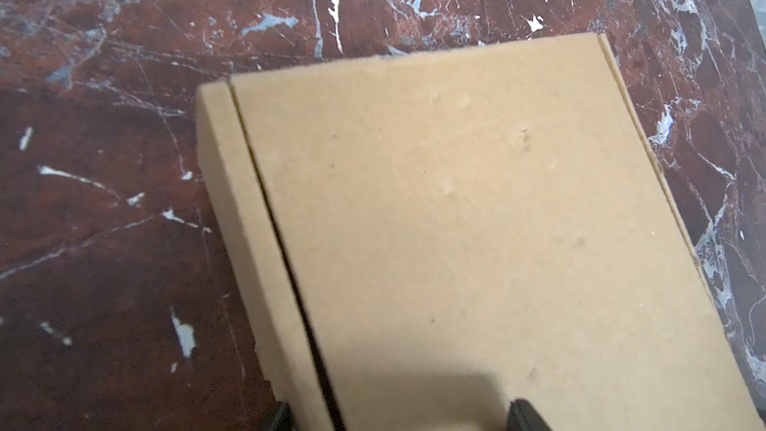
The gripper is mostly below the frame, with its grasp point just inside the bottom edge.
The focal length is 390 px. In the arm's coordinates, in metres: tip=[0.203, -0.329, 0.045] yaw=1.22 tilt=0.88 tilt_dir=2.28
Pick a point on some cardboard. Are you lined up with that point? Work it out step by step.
Cardboard: at (452, 228)
Where the gripper would land if it went straight down: (398, 421)
Offset right in the picture: about 0.008 m
Offset up in the picture: about 0.045 m
Picture right, in the arm's axes = (cos(yaw), sin(yaw)) = (cos(1.22), sin(1.22)) = (0.344, 0.939)
Picture up, in the arm's axes = (-sin(yaw), cos(yaw)) = (-0.939, 0.344)
Move = offset right * picture right + offset up * picture up = 0.008 * (0.344, 0.939) + 0.045 * (-0.939, 0.344) = (-0.040, 0.023) m
Goal = tip + move = (0.203, -0.329) + (-0.040, 0.023) = (0.163, -0.306) m
Length of the move = sqrt((-0.040)^2 + 0.023^2) = 0.046 m
Lined up (within 0.02 m)? 0.046 >= 0.02, so no
